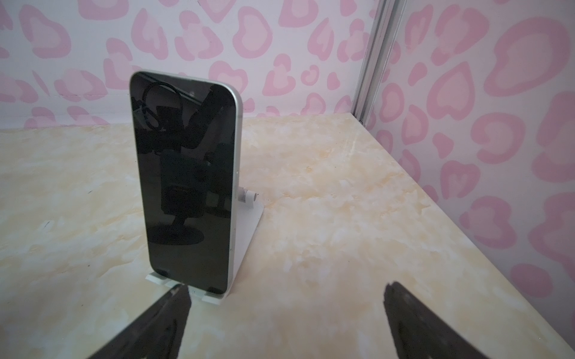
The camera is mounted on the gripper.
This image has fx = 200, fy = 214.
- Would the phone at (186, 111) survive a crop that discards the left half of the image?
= no
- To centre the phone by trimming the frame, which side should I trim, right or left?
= right
